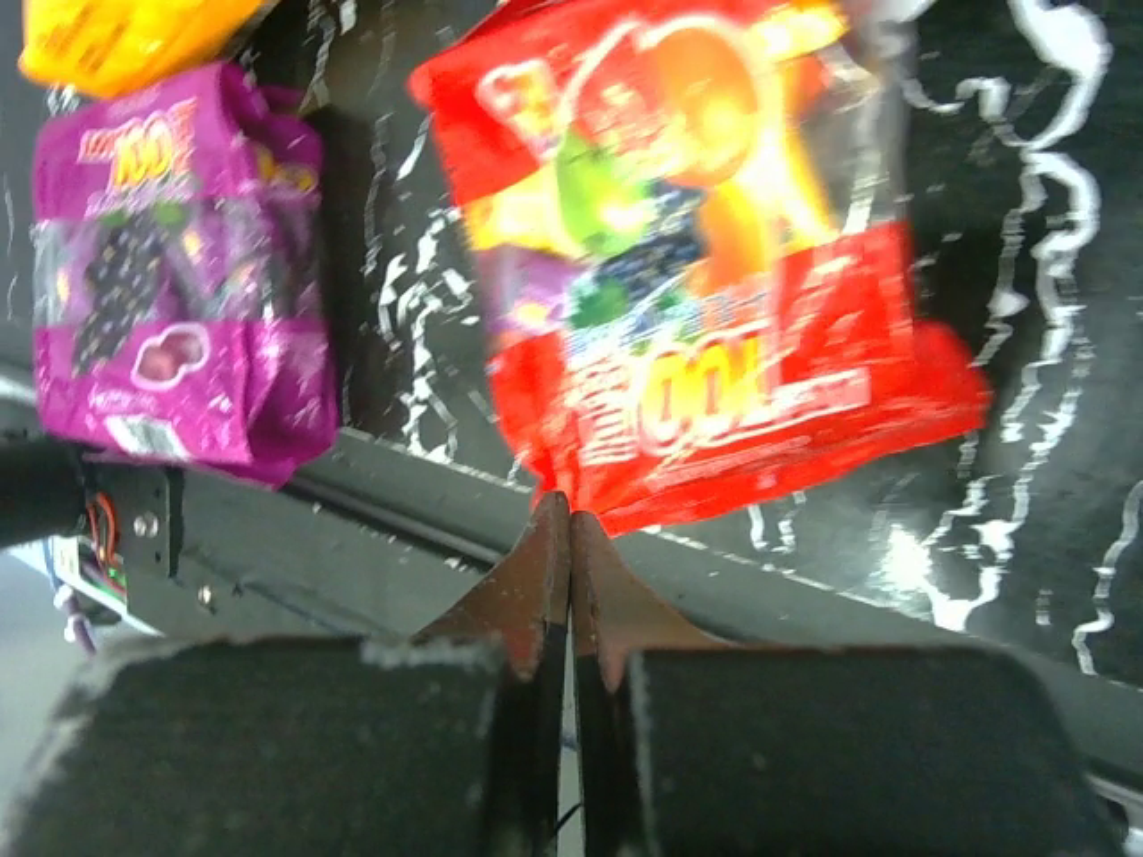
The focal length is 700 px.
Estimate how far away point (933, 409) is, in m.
0.166
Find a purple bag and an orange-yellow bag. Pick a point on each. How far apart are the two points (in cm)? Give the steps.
Purple bag: pixel (179, 268), depth ≈ 29.2 cm
Orange-yellow bag: pixel (115, 38), depth ≈ 28.5 cm
Gap in the image plane ≈ 9.6 cm
Depth gap = 29.2 - 28.5 = 0.7 cm
Straight-line distance = √(gap in the image plane² + depth gap²) = √(9.6² + 0.7²) = 9.6 cm
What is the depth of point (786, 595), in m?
0.247
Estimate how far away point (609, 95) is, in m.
0.170
